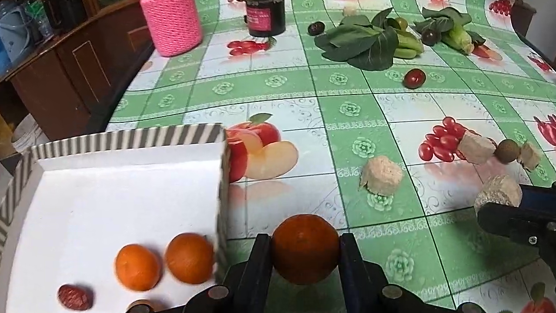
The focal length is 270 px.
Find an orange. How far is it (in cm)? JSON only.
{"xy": [303, 243], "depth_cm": 10.9}
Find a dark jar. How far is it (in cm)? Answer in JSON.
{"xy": [265, 7], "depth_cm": 31.5}
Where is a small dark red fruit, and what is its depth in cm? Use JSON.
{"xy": [415, 78], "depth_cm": 25.8}
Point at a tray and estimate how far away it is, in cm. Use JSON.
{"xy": [81, 197], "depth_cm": 17.4}
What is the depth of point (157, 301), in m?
0.135
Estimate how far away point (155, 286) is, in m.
0.141
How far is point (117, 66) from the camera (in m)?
1.043
